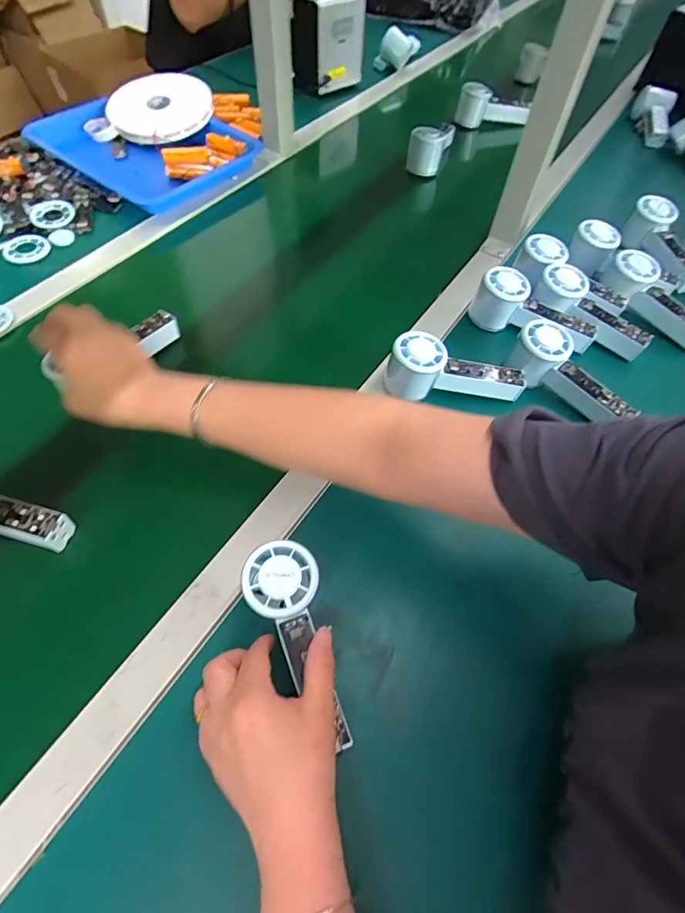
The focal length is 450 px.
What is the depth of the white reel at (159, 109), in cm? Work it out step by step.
Edge pixels: (104, 109), (213, 109)
Physical span ≈ 19.0 cm
Span in pixels = 213 − 104 = 109 px
Depth = focal length × physical span / span in pixels = 450 × 19.0 / 109 = 78.4 cm
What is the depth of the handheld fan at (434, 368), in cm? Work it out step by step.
Edge pixels: (388, 356), (522, 392)
Physical span ≈ 15.7 cm
Span in pixels = √((522 − 388)² + (392 − 356)²) = 139 px
Depth = focal length × physical span / span in pixels = 450 × 15.7 / 139 = 50.8 cm
